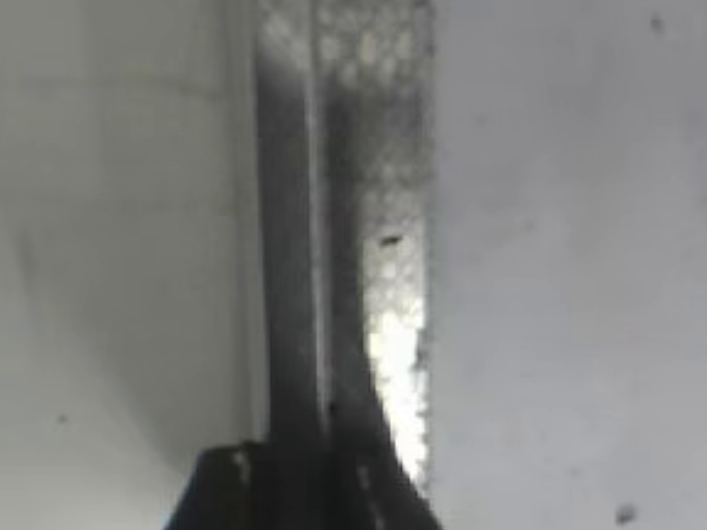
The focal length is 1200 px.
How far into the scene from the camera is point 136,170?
0.402 feet

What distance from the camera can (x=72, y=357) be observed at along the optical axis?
0.421ft

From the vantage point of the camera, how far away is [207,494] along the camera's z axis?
109mm

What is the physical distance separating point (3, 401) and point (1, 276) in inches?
0.57

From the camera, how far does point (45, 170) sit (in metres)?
0.122

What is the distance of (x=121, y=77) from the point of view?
4.70 inches

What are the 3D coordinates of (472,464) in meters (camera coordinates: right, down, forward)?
(0.013, 0.022, 0.134)

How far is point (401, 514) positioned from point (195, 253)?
3.6 cm

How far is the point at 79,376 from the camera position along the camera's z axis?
0.129 m

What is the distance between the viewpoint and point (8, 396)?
0.130m

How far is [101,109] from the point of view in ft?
0.394

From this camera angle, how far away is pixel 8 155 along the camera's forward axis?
12.1 centimetres

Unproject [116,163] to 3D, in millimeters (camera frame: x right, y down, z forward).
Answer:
(-24, -10, 122)

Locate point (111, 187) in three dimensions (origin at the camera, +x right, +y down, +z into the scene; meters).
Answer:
(-0.025, -0.008, 0.123)
